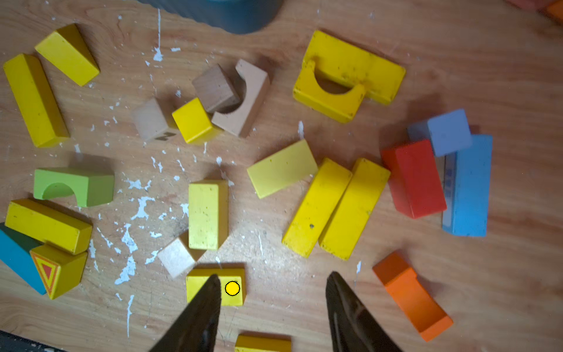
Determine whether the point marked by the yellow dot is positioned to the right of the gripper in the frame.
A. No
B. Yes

A. No

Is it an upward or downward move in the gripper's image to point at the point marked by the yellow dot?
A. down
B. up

A. down

